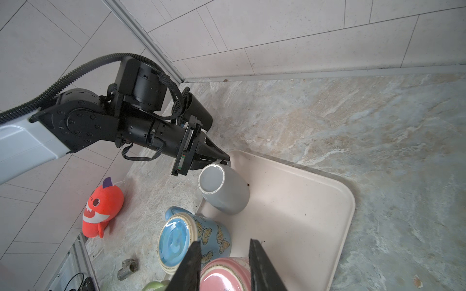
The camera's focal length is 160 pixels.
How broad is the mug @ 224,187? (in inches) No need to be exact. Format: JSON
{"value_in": 3}
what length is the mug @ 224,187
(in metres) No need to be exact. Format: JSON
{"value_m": 0.11}
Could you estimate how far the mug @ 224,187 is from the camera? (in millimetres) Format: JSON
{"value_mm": 279}
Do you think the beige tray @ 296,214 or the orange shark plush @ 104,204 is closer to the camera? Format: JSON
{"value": "beige tray"}
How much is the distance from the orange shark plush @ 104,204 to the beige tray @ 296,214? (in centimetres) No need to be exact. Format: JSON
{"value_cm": 54}
